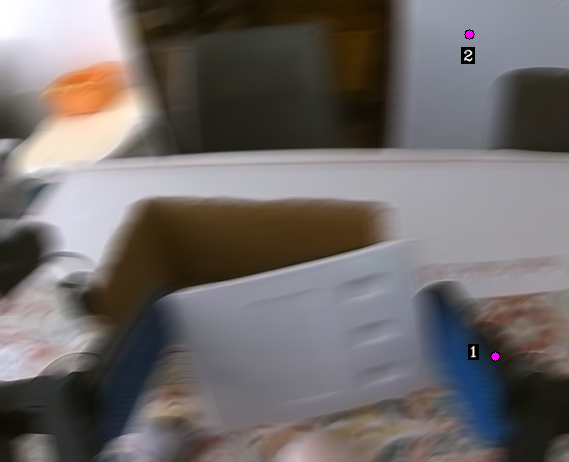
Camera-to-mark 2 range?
80.7 centimetres
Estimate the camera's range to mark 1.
7.6 centimetres
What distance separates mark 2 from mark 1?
101.5 centimetres
